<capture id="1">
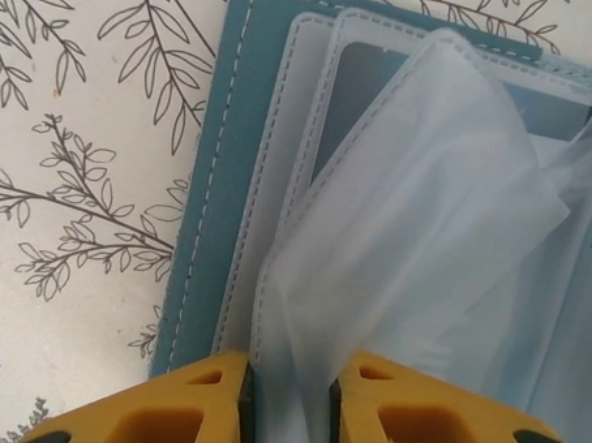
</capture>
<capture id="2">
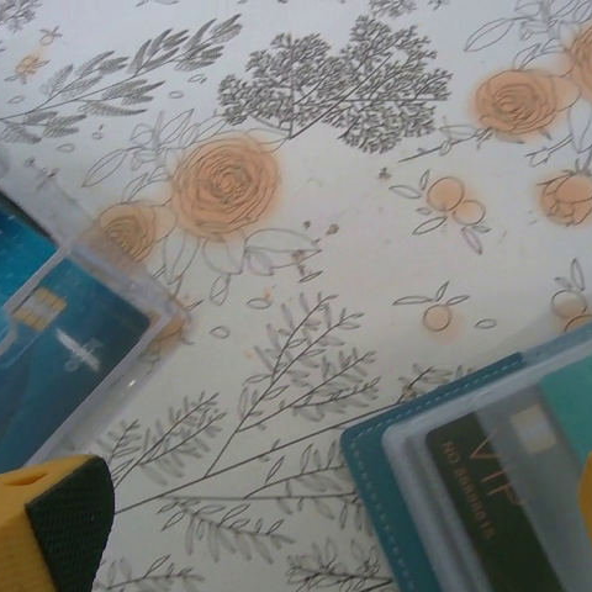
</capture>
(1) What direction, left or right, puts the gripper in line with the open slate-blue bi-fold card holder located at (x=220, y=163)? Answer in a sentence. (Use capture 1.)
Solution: To center on the open slate-blue bi-fold card holder located at (x=220, y=163), the arm must translate left.
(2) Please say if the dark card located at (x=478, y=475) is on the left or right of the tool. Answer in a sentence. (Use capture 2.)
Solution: Relative to the end effector, the dark card located at (x=478, y=475) falls on the right.
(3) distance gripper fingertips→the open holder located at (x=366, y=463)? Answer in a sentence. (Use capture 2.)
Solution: The gap between the jaw tips and the open holder located at (x=366, y=463) is about 0.045 meters.
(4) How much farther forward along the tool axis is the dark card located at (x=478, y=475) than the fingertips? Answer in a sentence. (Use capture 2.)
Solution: Depth-wise, along the approach, the dark card located at (x=478, y=475) lies in front of the fingers by 0.025 meters.
